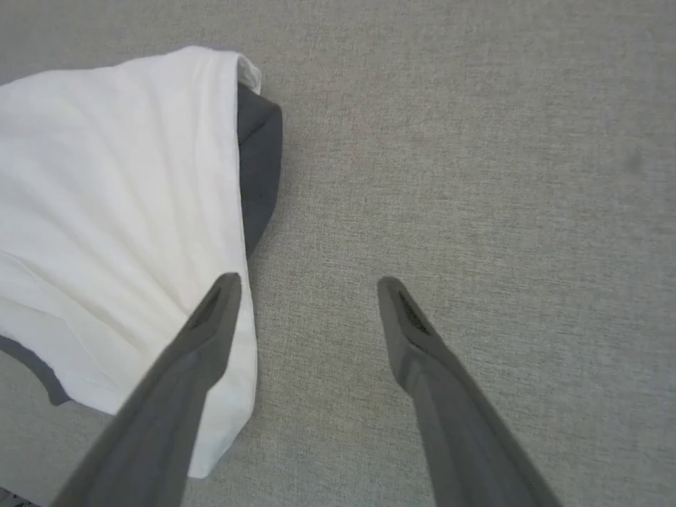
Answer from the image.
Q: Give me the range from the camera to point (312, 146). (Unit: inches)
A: Maybe 7.5 inches.
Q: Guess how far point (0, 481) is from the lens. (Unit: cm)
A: 19.9 centimetres or so.
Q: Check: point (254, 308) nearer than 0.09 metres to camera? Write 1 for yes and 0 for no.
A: 0
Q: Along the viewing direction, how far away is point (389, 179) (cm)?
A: About 18.0 centimetres.
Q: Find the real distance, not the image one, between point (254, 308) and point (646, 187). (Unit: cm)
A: 18.8 centimetres or so.
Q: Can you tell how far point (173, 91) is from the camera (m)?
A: It's 0.170 metres away.
